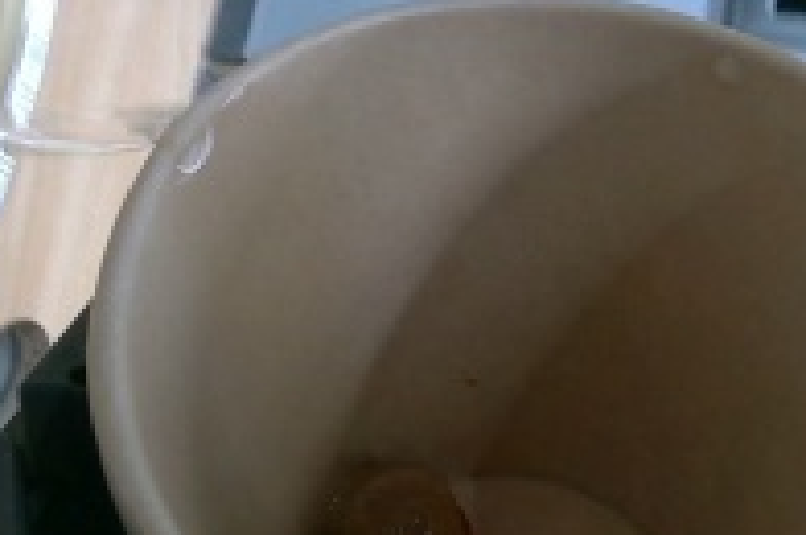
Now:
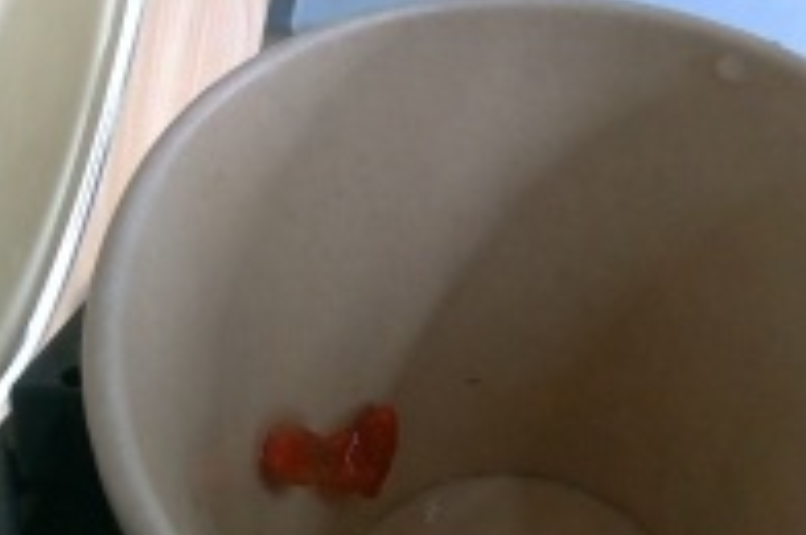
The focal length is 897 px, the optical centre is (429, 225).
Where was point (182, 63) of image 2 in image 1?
[110, 106]
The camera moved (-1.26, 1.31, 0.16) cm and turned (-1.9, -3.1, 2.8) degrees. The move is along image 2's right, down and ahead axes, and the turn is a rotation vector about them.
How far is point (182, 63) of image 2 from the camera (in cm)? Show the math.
Match in image 1: (110, 106)
Lens distortion: small
Without the rotation = (110, 106) rotated by (1.9, 3.1, -2.8) degrees = (156, 92)
Disparity in y = 92 - 63 = 29 px
Pixels from centre = 92 - 225 = -133 px
Depth = (focal length × move down - pixels from centre × move ahead) / disparity = (897 × 1.31 - (-133) × 0.16) / 29 = (1175.07 - (-21.28)) / 29 = 1196.35 / 29 = 41.3 cm
